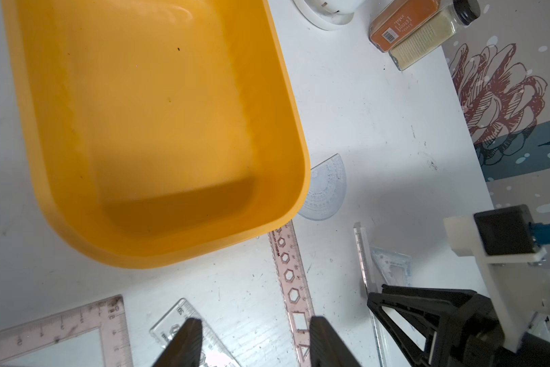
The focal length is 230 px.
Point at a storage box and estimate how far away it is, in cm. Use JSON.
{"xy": [146, 121], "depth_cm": 19.1}
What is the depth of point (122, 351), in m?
0.16
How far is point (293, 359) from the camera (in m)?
0.21
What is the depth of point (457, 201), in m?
0.41
